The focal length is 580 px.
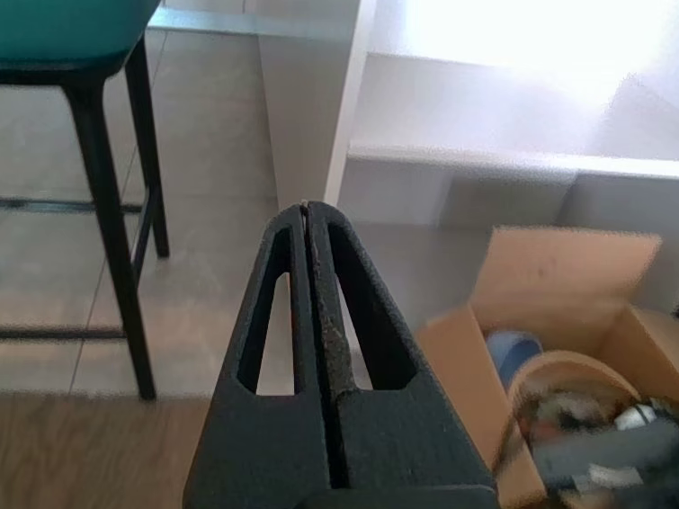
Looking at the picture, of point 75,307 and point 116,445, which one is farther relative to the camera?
point 75,307

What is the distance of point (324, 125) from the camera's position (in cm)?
77.2

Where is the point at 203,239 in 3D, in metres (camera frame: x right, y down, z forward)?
(-0.309, -0.033, 1.288)

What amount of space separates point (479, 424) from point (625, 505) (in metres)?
0.19

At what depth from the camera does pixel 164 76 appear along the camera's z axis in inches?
77.03

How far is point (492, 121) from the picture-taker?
82.1cm

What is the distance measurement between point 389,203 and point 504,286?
38.7 centimetres

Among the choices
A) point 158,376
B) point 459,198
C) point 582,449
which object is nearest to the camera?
point 582,449

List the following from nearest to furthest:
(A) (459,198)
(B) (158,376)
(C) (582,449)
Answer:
(C) (582,449)
(B) (158,376)
(A) (459,198)

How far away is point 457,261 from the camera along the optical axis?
3.807 feet

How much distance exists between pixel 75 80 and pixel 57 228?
72.0cm

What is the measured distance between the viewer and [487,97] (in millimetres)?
888

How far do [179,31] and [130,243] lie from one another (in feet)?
4.78

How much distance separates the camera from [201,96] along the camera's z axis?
1886 millimetres

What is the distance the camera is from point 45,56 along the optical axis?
0.57 metres

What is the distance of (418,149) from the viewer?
2.370 ft

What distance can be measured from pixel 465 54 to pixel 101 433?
34.23 inches

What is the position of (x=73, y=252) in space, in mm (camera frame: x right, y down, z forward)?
(-569, -4, 1176)

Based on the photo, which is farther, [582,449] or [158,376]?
[158,376]

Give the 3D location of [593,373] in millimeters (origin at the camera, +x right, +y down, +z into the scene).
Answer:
(357, 169, 883)

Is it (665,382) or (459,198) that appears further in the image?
(459,198)

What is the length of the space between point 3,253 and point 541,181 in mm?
1118

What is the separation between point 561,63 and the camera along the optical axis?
1.06 meters
